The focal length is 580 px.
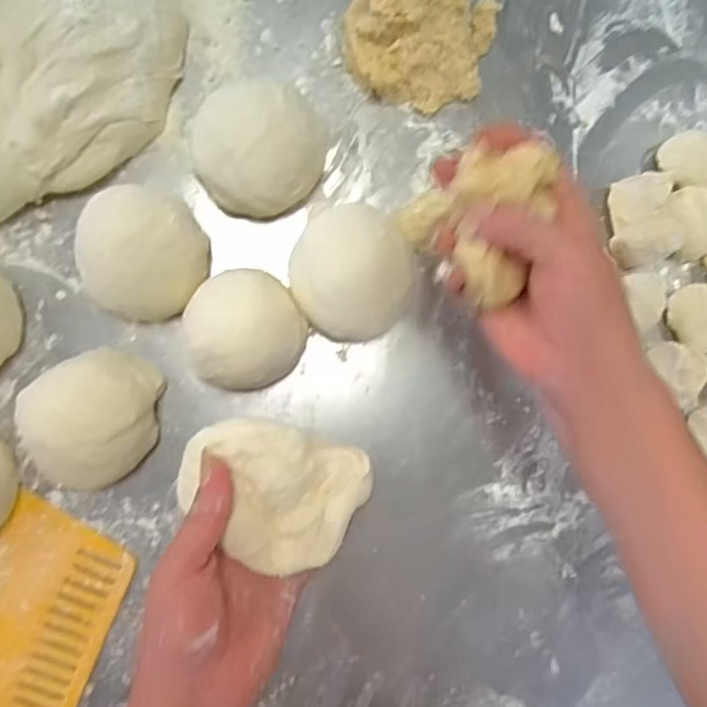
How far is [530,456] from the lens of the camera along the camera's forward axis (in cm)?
44.2

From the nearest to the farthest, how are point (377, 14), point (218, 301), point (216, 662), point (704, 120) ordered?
point (216, 662), point (218, 301), point (377, 14), point (704, 120)

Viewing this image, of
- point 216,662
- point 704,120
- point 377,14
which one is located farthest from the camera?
point 704,120

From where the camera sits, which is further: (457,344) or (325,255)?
(457,344)

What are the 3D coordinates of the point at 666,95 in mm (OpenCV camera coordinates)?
(243, -200, 452)

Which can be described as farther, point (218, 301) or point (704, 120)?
point (704, 120)

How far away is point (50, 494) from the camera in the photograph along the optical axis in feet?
1.328

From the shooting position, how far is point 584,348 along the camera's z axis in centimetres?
30.7

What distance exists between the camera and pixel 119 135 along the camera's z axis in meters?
0.395

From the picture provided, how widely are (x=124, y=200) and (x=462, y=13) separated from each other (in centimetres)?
26.4

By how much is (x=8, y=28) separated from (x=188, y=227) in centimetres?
16.5

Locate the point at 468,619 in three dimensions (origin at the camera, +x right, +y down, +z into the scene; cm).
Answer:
(8.5, 19.7, 43.2)

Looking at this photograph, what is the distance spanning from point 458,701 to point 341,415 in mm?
226

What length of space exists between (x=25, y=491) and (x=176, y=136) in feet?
0.882

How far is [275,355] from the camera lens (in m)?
0.384

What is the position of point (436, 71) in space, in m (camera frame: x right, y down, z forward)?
(0.059, -0.203, 0.419)

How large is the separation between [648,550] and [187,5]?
463mm

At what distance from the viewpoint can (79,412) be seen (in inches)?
13.96

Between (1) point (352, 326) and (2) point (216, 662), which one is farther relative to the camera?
(1) point (352, 326)

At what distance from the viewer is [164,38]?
1.298 feet

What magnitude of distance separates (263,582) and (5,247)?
287 millimetres

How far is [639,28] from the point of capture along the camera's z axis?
44.8 cm

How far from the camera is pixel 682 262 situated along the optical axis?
0.452 m
